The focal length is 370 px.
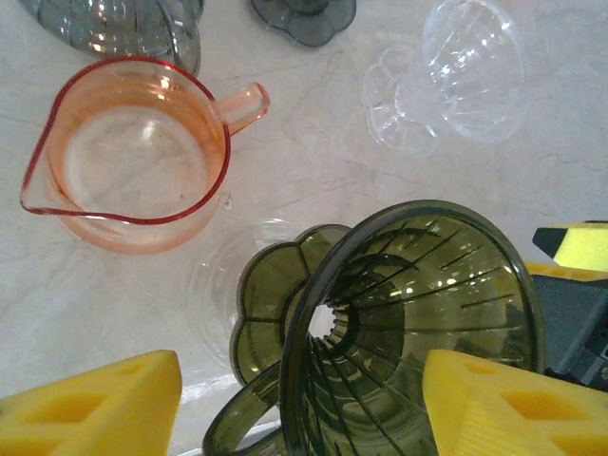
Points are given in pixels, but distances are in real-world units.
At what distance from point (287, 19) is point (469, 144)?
21.5cm

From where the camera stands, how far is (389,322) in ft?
0.583

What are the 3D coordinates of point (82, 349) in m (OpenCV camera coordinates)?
(-0.131, 0.073, 0.224)

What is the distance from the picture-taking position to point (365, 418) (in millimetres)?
148

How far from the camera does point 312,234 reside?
7.15 inches

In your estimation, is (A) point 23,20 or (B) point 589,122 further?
(B) point 589,122

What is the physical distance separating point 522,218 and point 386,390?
326 millimetres

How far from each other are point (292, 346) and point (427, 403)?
1.45 inches

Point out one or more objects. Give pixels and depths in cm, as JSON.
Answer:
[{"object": "orange jug", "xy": [132, 157], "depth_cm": 23.9}]

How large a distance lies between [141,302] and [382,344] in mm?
154

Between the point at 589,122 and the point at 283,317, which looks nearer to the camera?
the point at 283,317

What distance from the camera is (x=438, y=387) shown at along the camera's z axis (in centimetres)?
8.6

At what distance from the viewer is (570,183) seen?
1.445ft

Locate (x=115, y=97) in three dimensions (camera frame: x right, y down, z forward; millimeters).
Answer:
(-115, -83, 232)

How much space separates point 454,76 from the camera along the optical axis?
293 millimetres

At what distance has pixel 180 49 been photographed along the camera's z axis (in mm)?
184

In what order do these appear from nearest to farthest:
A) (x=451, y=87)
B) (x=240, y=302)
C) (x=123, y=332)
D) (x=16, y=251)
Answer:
(x=240, y=302), (x=16, y=251), (x=123, y=332), (x=451, y=87)

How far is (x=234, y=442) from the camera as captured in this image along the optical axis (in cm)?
11.7
